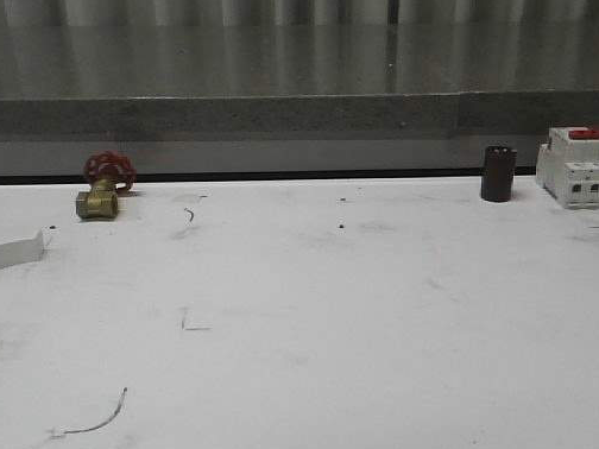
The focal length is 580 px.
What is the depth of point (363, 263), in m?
0.486
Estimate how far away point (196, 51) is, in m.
1.289
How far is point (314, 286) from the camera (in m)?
0.454
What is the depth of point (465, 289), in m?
0.446
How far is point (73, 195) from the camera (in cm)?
63.3
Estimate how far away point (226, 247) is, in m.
0.515
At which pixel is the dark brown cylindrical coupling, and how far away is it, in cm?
(497, 175), 57.7 cm
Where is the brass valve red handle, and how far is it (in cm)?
(106, 170), 60.0 cm
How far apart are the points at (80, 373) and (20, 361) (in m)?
0.044
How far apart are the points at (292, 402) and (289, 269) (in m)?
0.156
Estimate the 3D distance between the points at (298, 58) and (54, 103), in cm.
77.8
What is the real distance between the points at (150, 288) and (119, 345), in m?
0.072
